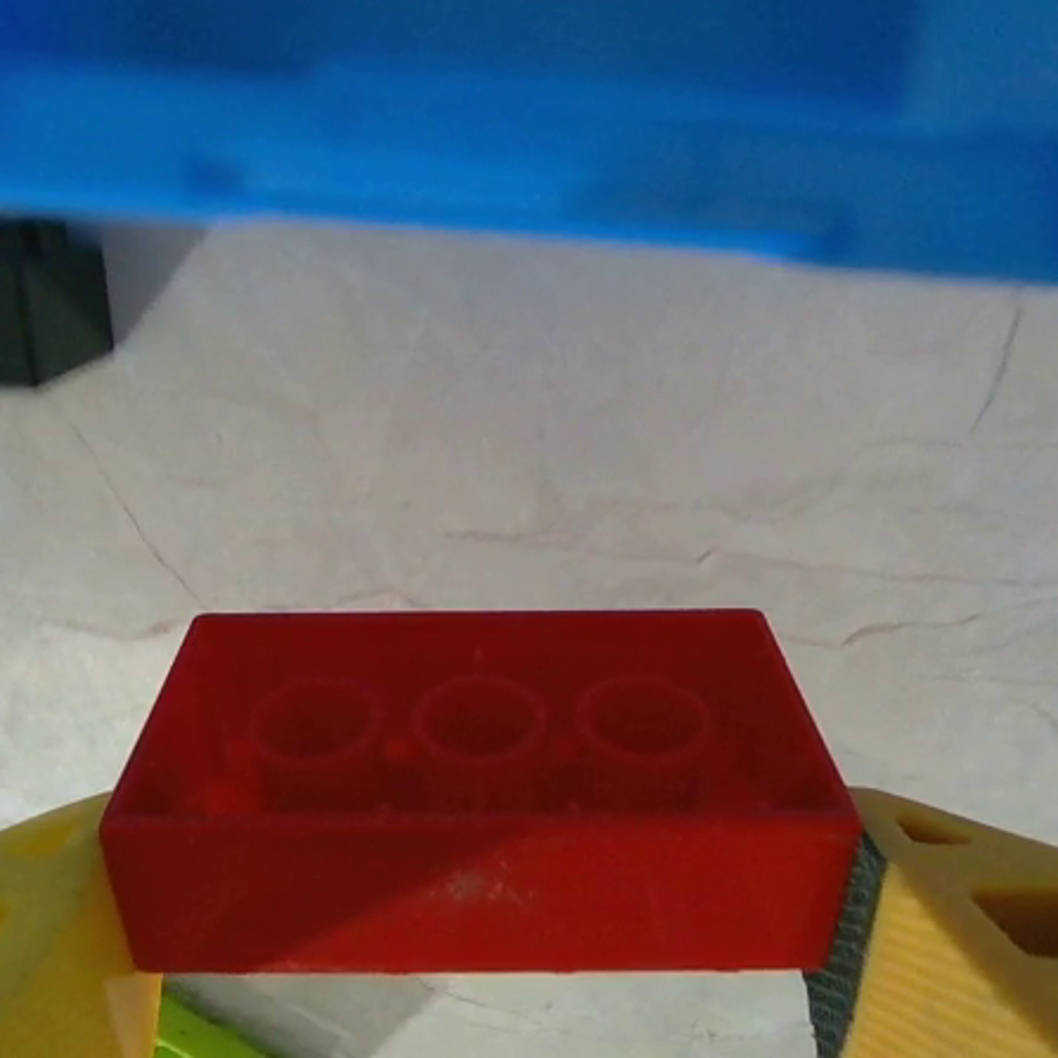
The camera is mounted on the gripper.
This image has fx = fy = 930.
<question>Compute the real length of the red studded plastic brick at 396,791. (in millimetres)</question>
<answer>Around 64mm long.</answer>
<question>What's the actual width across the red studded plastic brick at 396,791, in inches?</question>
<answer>About 1.4in.</answer>
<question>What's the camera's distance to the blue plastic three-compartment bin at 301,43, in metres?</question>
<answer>Somewhere near 0.145m.</answer>
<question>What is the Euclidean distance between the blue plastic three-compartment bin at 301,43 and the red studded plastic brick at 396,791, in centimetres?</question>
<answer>Around 11.6cm, point to point.</answer>
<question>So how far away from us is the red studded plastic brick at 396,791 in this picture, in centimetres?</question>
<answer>8.8cm.</answer>
